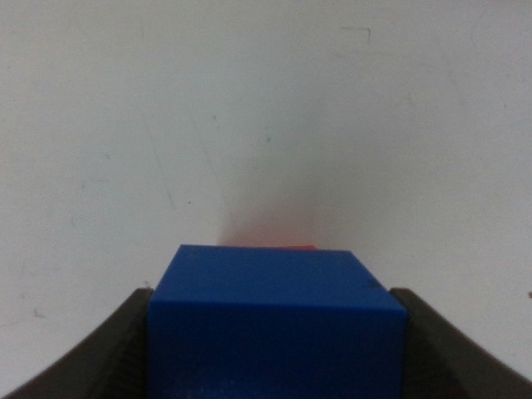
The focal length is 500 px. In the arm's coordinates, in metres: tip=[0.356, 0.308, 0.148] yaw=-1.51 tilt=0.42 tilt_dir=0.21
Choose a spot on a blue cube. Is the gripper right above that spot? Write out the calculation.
Blue cube: at (272, 321)
Spot straight below the gripper: (267, 332)
Gap right in the image ≈ 0.000 m
Gap up in the image ≈ 0.003 m
Image right, in the arm's axes = (cos(yaw), sin(yaw)) = (cos(-1.51), sin(-1.51)) = (0.061, -0.998)
Image up, in the arm's axes = (-sin(yaw), cos(yaw)) = (0.998, 0.061)
Move = gap right × image right + gap up × image up = 0.000 × (0.061, -0.998) + 0.003 × (0.998, 0.061) = (0.003, 0.000) m
New position = tip + move = (0.356, 0.308) + (0.003, 0.000) = (0.359, 0.308) m
Length of the move = √(0.003² + 0.000²) = 0.003 m
Lined up (within 0.02 m)? 0.003 < 0.02, so yes
